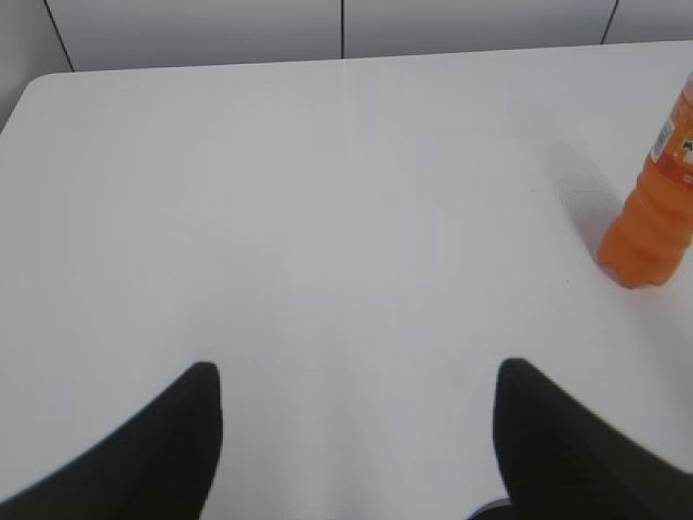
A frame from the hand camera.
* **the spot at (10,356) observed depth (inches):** 14.4
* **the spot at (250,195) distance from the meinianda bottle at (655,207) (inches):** 12.7
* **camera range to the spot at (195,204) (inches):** 18.7
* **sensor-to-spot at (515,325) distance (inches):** 15.5
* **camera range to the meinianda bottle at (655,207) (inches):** 14.5
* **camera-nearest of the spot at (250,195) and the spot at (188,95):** spot at (250,195)
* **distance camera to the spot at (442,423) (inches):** 13.4
